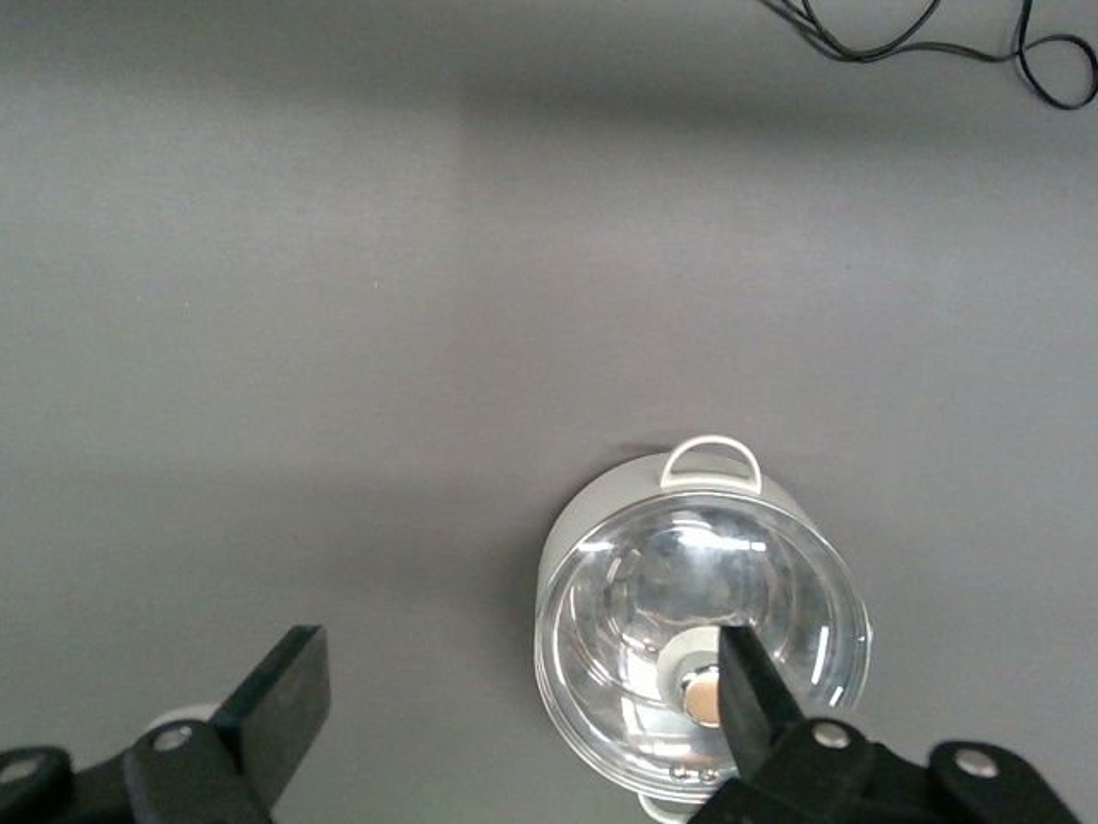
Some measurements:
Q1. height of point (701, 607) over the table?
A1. about 19 millimeters

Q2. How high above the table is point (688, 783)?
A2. about 148 millimeters

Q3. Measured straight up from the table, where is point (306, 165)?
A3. about 0 millimeters

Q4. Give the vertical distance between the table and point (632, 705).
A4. about 78 millimeters

